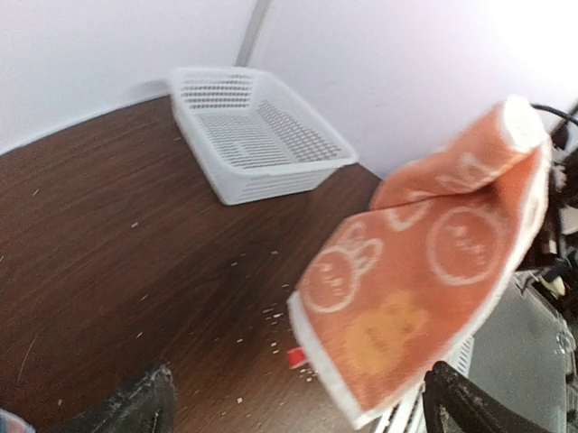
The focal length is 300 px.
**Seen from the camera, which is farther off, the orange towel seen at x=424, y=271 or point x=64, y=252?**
Point x=64, y=252

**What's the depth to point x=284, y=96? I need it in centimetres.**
62.9 cm

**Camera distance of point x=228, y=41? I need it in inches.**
27.8 in

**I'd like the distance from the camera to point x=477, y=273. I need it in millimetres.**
141 mm

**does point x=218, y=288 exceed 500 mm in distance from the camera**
No

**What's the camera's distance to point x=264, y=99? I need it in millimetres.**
663 mm

